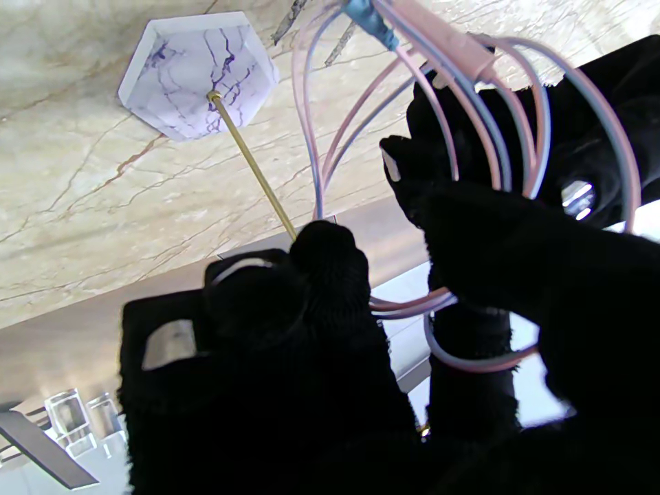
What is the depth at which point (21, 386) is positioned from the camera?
0.421 m

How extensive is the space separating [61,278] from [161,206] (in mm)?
125

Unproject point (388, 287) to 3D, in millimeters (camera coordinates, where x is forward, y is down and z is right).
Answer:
(668, 72, 106)

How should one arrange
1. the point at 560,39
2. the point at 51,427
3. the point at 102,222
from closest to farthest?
the point at 102,222
the point at 51,427
the point at 560,39

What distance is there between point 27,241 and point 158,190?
0.102 meters

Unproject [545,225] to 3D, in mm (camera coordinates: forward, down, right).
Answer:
(66, -4, 40)

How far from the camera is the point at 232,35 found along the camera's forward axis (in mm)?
221

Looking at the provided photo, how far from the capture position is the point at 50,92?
214mm

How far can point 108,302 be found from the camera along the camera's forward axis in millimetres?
464

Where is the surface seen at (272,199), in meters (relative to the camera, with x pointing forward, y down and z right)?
(0.228, -0.028, -0.033)

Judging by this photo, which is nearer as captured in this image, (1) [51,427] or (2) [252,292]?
(2) [252,292]

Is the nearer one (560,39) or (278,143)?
(278,143)

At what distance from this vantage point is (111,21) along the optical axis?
0.197 metres

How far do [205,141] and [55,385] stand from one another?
0.327 m

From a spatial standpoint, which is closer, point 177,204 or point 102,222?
point 102,222

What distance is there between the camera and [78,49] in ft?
0.661

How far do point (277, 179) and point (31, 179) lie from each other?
21.3cm

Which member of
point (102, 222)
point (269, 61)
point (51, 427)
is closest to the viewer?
point (269, 61)

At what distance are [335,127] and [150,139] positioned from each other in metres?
0.176

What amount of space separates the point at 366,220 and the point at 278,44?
45.7 centimetres

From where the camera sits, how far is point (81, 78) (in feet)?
0.709

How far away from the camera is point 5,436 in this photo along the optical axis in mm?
398

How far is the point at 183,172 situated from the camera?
1.081 feet
